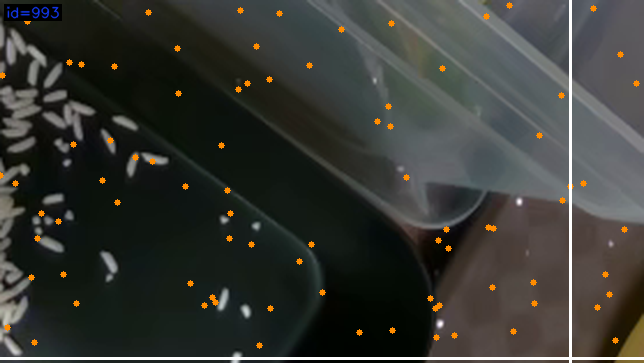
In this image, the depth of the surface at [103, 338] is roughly 18.6 cm.
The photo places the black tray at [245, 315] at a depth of 20.2 cm.
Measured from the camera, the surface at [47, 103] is 17.9 cm away.
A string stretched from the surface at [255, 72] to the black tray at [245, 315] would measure 6.5 cm.
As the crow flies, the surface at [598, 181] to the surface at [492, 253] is 10.6 cm.
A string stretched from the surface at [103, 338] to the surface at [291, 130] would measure 7.3 cm.
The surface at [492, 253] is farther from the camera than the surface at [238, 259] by 3.2 cm.
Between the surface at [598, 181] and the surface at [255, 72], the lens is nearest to the surface at [598, 181].
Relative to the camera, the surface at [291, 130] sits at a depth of 20.0 cm.
